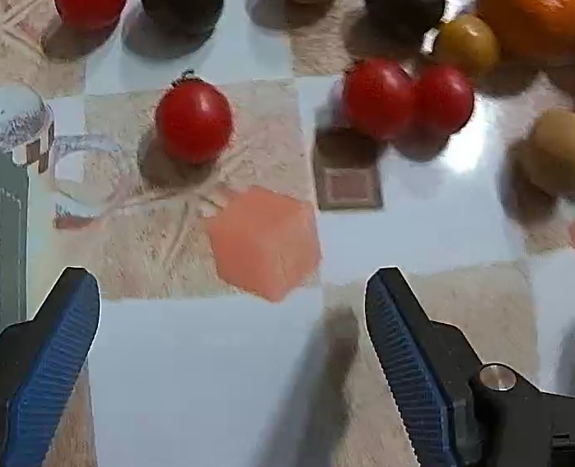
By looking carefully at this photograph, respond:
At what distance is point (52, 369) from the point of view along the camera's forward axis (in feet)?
0.287

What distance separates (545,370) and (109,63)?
16.8cm

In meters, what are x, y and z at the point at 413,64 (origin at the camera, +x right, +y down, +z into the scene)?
(0.042, -0.053, 0.154)

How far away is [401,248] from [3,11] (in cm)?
15.5

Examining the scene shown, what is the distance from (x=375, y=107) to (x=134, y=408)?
10.6 centimetres

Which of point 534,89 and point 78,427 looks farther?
point 534,89

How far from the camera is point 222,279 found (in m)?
0.139

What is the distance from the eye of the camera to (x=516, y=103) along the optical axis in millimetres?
156

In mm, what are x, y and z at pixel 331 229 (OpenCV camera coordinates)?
(12, -1, 144)

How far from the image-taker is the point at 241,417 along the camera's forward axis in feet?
0.437

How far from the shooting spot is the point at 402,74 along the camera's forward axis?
0.437 ft

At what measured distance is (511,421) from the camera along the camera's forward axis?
0.073 m

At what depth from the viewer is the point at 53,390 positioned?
8.7cm

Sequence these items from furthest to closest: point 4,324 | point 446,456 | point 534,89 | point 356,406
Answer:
1. point 534,89
2. point 356,406
3. point 4,324
4. point 446,456

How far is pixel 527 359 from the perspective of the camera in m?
0.141

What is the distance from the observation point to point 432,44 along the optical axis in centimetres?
14.5

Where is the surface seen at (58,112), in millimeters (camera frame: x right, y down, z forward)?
(-71, -36, 143)

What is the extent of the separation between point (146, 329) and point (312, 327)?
0.149ft

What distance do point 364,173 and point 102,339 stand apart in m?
0.088

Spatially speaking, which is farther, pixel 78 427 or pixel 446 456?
pixel 78 427

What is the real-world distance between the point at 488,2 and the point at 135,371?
0.152 m

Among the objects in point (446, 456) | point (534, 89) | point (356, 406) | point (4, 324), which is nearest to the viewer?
point (446, 456)
